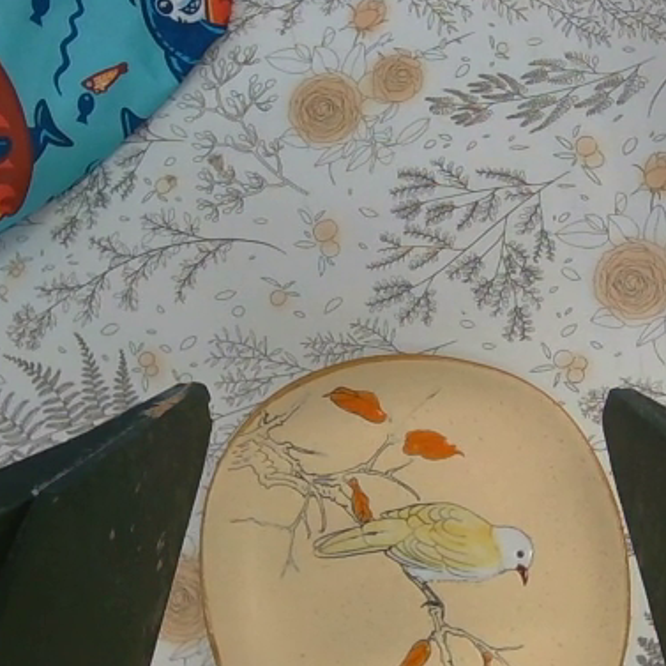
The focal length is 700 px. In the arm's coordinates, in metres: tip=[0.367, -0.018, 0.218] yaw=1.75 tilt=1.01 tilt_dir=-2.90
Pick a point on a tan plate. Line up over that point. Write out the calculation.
Tan plate: at (416, 560)
Going straight down, the gripper lands at: (448, 405)
Offset right in the picture ≈ -0.016 m
Offset up in the picture ≈ -0.074 m
Picture right, in the arm's axes = (cos(yaw), sin(yaw)) = (cos(1.75), sin(1.75)) = (-0.178, 0.984)
Picture up, in the arm's axes = (-sin(yaw), cos(yaw)) = (-0.984, -0.178)
Move = offset right × picture right + offset up × picture up = -0.016 × (-0.178, 0.984) + (-0.074) × (-0.984, -0.178) = (0.076, -0.003) m
New position = tip + move = (0.367, -0.018) + (0.076, -0.003) = (0.443, -0.021) m
Length of the move = √(0.076² + (-0.003)²) = 0.076 m
Lined up to begin with (within 0.02 m)? 0.076 ≥ 0.02, so no
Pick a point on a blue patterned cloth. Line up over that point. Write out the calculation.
Blue patterned cloth: at (20, 48)
Going straight down, the gripper lands at: (448, 405)
Offset right in the picture ≈ -0.201 m
Offset up in the picture ≈ 0.169 m
Picture right, in the arm's axes = (cos(yaw), sin(yaw)) = (cos(1.75), sin(1.75)) = (-0.178, 0.984)
Picture up, in the arm's axes = (-sin(yaw), cos(yaw)) = (-0.984, -0.178)
Move = offset right × picture right + offset up × picture up = -0.201 × (-0.178, 0.984) + 0.169 × (-0.984, -0.178) = (-0.131, -0.228) m
New position = tip + move = (0.367, -0.018) + (-0.131, -0.228) = (0.236, -0.246) m
Length of the move = √((-0.131)² + (-0.228)²) = 0.263 m
Lined up to begin with (within 0.02 m)? 0.263 ≥ 0.02, so no
